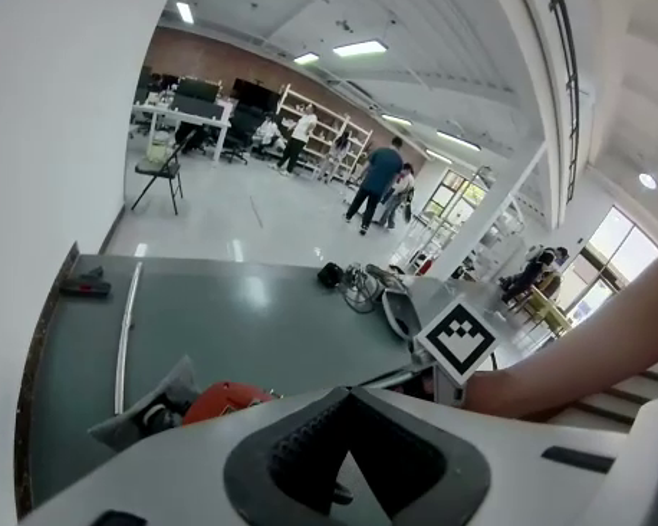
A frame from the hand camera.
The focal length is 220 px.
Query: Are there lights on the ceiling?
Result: Yes, several are lit.
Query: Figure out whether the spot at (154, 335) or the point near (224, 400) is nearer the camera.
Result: The point near (224, 400).
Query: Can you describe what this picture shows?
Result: A fisheye view from a gripper over a grey-green table with cables, a red object and a black-and-white marker on it, with people standing and sitting in a bright office-like room behind.
